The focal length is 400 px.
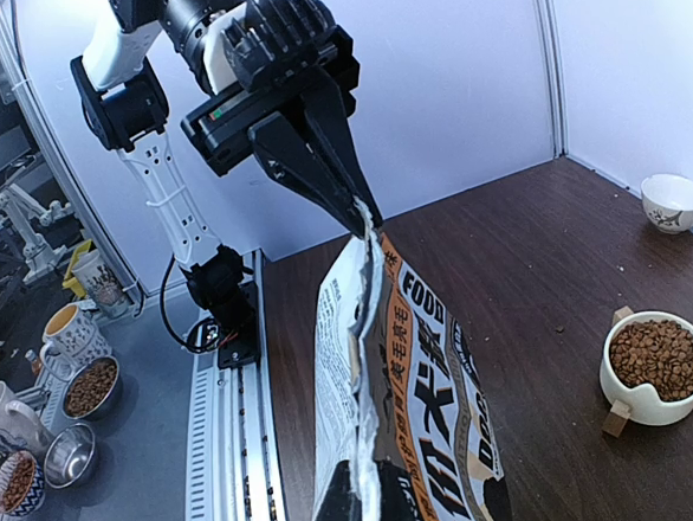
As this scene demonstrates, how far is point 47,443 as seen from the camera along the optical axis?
48.9cm

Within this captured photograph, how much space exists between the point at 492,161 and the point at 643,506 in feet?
2.377

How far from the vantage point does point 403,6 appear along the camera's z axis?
2.050 ft

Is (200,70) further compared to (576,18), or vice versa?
(576,18)

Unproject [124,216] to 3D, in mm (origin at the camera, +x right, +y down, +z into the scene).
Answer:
(-444, -88, 717)

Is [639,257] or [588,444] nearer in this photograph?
[588,444]

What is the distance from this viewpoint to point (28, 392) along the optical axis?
62.0 cm

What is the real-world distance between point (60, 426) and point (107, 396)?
0.163 metres

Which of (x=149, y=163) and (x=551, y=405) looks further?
(x=149, y=163)

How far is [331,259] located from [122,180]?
1.430 feet

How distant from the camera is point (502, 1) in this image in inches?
25.46

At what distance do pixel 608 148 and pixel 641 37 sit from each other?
256 mm

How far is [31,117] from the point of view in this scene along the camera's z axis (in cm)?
56.2

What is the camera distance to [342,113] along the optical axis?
194 mm

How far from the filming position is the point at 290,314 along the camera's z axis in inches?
25.09

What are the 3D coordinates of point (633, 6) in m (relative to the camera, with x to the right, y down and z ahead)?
(0.471, -0.423, 0.451)

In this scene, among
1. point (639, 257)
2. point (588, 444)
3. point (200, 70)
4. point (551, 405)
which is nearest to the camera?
point (200, 70)

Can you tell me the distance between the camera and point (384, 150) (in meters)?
0.764

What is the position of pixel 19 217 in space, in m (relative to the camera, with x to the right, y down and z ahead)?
(-1.108, -0.146, 1.041)

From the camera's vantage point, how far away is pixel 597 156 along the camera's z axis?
2.354 feet

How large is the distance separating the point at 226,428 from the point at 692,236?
2.511ft

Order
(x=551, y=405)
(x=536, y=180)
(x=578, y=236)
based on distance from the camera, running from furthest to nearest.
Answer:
1. (x=536, y=180)
2. (x=578, y=236)
3. (x=551, y=405)

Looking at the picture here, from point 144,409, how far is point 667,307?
77.0cm
